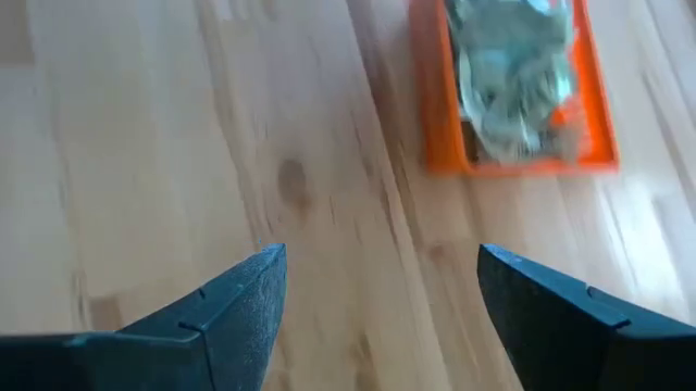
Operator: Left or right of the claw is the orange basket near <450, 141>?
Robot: Right
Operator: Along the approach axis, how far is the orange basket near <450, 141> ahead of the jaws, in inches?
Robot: 3.6 in
